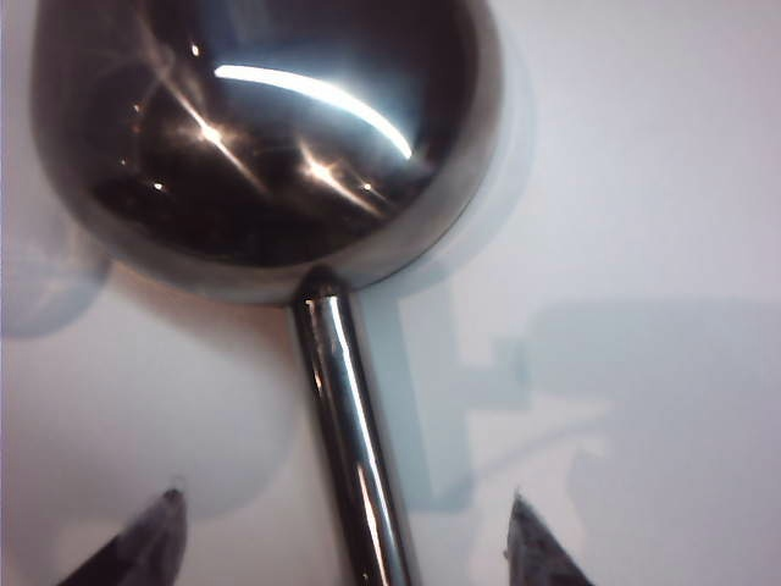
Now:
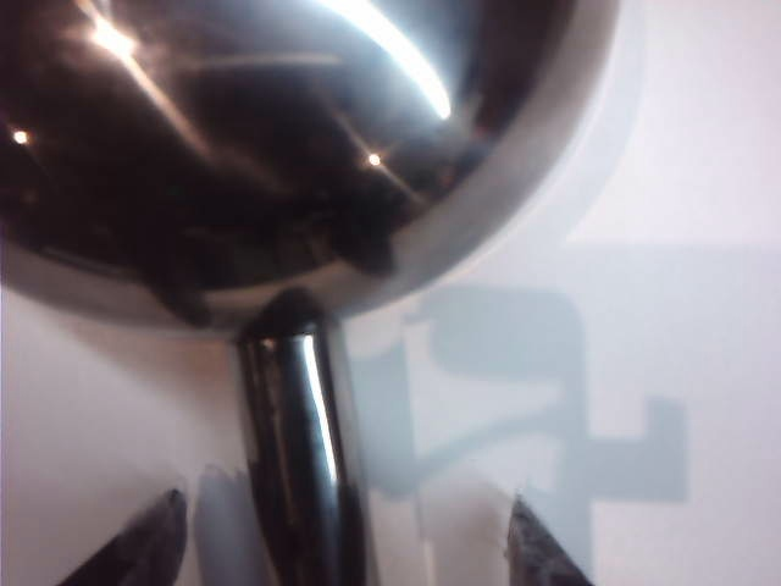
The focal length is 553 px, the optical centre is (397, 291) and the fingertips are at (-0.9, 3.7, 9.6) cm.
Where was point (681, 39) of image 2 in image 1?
[562, 97]
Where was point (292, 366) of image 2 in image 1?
[329, 321]
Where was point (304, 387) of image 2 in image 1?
[338, 334]
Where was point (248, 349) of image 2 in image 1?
[298, 308]
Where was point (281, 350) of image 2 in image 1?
[318, 308]
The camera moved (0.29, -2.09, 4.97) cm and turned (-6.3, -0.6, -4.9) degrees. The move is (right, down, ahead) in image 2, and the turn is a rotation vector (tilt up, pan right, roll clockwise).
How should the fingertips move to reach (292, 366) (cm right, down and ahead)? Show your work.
Match in image 1: (329, 321)
Lens distortion: small
With the camera's turn undone = (329, 321) rotated by (6.3, 0.6, 4.9) degrees = (335, 255)
Parallax in y = 255 − 366 = -111 px
Pixels from centre = 255 − 291 = -36 px
Depth = (focal length × move down − pixels from centre × move ahead) ÷ parallax = (553 × (-2.09) − (-36) × 4.97) ÷ (-111) = (-1155.77 − (-178.92)) ÷ (-111) = -976.85 ÷ (-111) = 8.8 cm
Right of the camera = (x − centre x) × depth ÷ focal length = (292 − 397) × 8.8 ÷ 553 = -1.7 cm
Down from the camera = (y − centre y) × depth ÷ focal length = (366 − 291) × 8.8 ÷ 553 = 1.2 cm
From the fingertips = (right, down, depth) − fingertips = (-1.7, 1.2, 8.8) − (-0.9, 3.7, 9.6) = (-0.8, -2.5, -0.8) cm
If I closed now, would that point be between the fingertips? no
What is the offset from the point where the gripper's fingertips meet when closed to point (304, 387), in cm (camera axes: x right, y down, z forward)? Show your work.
Match in image 1: (338, 334)
Lens distortion: small
With the camera's turn undone = (338, 334) rotated by (6.3, 0.6, 4.9) degrees = (343, 268)
Parallax in y = 268 − 387 = -119 px
Pixels from centre = 268 − 291 = -23 px
Depth = (focal length × move down − pixels from centre × move ahead) ÷ parallax = (553 × (-2.09) − (-23) × 4.97) ÷ (-119) = (-1155.77 − (-114.31)) ÷ (-119) = -1041.46 ÷ (-119) = 8.8 cm
Right of the camera = (x − centre x) × depth ÷ focal length = (304 − 397) × 8.8 ÷ 553 = -1.5 cm
Down from the camera = (y − centre y) × depth ÷ focal length = (387 − 291) × 8.8 ÷ 553 = 1.5 cm
From the fingertips = (right, down, depth) − fingertips = (-1.5, 1.5, 8.8) − (-0.9, 3.7, 9.6) = (-0.6, -2.2, -0.8) cm
If I closed now, would that point be between the fingertips? no
